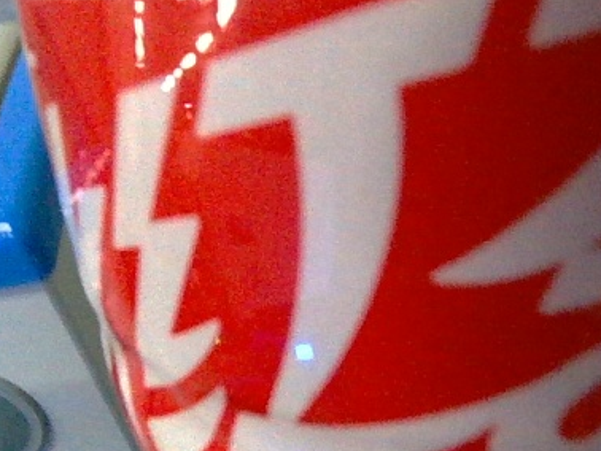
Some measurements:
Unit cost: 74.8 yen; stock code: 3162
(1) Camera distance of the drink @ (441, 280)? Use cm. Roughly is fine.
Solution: 5 cm
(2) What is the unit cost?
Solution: The unit cost is 74.8 yen.
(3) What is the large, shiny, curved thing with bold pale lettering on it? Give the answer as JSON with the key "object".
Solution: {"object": "drink container"}
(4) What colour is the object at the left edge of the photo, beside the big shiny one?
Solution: Blue
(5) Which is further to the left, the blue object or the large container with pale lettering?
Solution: The blue object is to the left of the large container with pale lettering.
